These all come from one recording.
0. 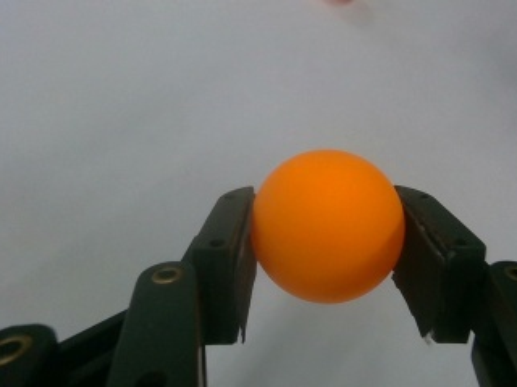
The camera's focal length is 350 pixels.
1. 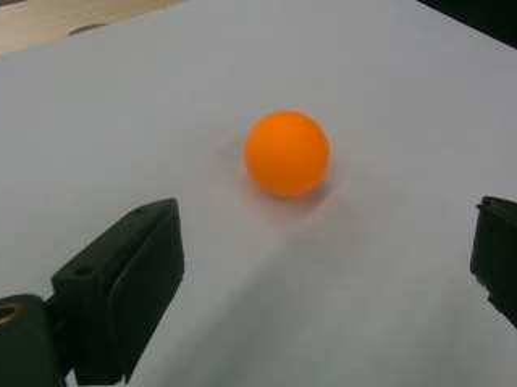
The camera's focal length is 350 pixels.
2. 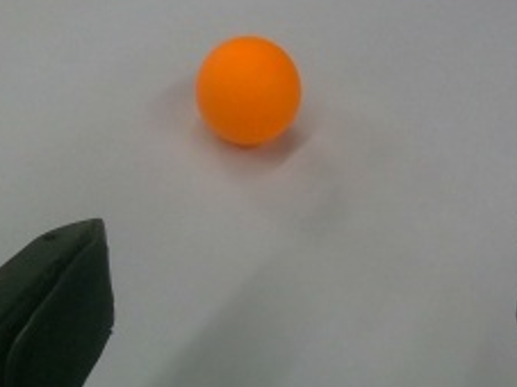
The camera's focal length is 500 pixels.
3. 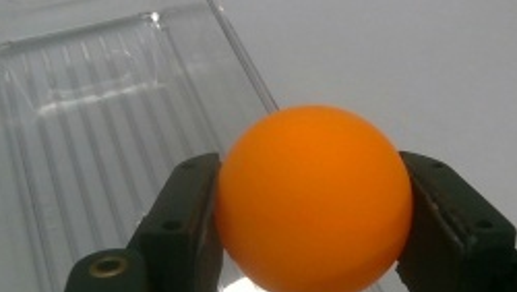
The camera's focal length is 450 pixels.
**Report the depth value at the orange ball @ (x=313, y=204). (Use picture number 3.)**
I'd estimate 6.5 cm.

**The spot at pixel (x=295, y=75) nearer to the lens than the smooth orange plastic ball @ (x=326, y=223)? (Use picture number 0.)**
no

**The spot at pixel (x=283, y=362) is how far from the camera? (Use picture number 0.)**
About 16.9 cm.

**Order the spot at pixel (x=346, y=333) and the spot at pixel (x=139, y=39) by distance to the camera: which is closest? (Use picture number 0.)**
The spot at pixel (x=346, y=333) is closest.

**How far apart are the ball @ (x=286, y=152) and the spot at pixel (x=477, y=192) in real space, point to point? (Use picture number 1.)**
My estimate is 11.4 cm.

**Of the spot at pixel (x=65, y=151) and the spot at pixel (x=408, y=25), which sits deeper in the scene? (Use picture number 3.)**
I'd go with the spot at pixel (x=408, y=25).

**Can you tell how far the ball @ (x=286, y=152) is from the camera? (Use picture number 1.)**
The ball @ (x=286, y=152) sits about 14.8 cm away.

